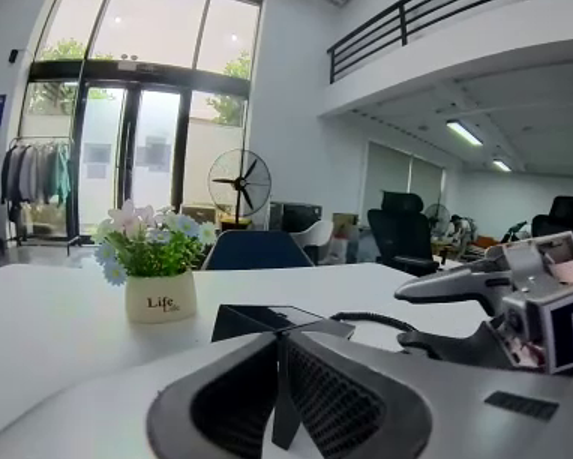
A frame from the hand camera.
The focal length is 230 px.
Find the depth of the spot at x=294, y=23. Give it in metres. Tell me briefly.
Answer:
The spot at x=294, y=23 has a depth from the camera of 3.048 m.
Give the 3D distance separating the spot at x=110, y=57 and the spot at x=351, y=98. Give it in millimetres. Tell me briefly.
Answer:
From the spot at x=110, y=57 to the spot at x=351, y=98 it is 3526 mm.
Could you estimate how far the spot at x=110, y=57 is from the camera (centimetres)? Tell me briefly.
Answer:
The estimated depth of the spot at x=110, y=57 from the camera is 222.7 cm.
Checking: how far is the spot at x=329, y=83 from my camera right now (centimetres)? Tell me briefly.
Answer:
The spot at x=329, y=83 lies at roughly 348.7 cm from the camera.
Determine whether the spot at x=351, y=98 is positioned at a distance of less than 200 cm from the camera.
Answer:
No
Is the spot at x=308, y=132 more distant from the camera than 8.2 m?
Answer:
No
